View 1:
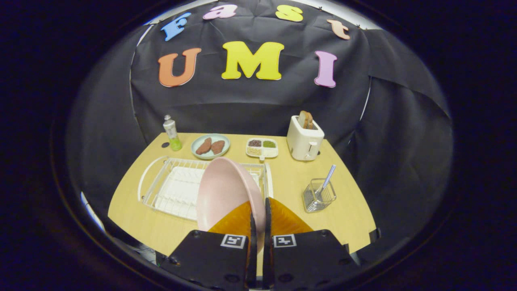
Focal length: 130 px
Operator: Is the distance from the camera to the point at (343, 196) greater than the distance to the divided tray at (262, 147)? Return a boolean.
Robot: False
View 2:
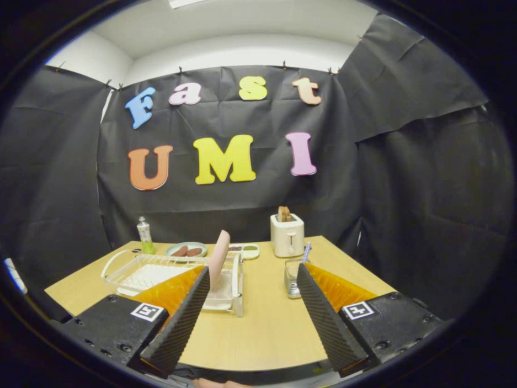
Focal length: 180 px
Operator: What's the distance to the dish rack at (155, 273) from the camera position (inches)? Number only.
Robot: 20.2
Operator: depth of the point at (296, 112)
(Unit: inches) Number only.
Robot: 40.7
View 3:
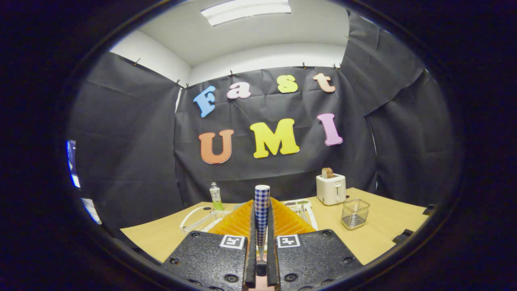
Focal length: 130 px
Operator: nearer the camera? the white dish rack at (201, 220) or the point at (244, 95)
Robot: white dish rack at (201, 220)
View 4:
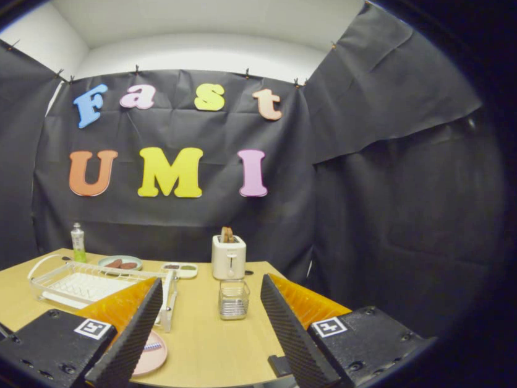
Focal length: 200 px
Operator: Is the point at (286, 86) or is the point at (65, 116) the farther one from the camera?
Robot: point at (286, 86)
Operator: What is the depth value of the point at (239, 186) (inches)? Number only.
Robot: 44.2
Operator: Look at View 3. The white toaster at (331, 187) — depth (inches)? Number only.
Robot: 22.5
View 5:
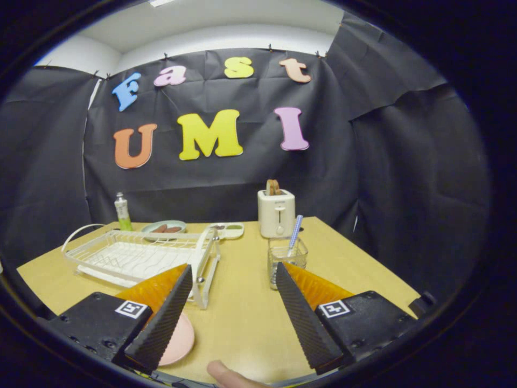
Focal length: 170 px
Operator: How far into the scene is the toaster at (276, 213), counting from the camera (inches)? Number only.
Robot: 23.4
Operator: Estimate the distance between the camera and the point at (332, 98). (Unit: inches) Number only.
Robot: 36.0
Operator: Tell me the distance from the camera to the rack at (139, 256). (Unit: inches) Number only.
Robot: 16.4
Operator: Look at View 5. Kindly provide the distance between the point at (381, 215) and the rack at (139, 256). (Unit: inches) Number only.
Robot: 42.3
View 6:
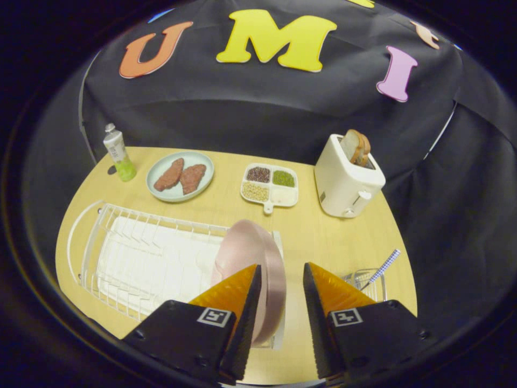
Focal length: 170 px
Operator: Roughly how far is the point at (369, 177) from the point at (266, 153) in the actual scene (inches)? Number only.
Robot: 17.9
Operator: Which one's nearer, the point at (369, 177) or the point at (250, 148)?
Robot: point at (369, 177)
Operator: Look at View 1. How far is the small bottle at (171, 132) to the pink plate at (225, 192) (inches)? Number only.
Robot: 21.7
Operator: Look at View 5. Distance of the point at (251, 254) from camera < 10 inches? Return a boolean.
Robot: False
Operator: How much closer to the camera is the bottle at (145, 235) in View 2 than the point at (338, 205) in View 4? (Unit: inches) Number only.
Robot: 11.8
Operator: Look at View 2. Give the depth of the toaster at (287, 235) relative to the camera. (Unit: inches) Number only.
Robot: 27.1
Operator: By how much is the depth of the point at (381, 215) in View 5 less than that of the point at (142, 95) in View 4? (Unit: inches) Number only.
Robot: 9.0
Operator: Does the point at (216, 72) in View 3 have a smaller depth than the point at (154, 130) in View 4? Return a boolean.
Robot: False
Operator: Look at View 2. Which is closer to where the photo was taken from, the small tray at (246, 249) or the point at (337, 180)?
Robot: small tray at (246, 249)
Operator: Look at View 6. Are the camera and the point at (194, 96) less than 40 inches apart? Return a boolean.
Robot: True
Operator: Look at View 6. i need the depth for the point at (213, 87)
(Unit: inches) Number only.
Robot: 19.3
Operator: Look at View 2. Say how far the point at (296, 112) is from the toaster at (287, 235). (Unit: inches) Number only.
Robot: 34.9
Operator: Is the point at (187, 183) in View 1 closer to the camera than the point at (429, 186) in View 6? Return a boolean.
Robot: True
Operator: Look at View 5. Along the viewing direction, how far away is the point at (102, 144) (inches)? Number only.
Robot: 30.3
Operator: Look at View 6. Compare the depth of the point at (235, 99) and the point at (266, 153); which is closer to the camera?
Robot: point at (235, 99)
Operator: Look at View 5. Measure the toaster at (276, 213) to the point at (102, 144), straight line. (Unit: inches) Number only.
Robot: 48.0
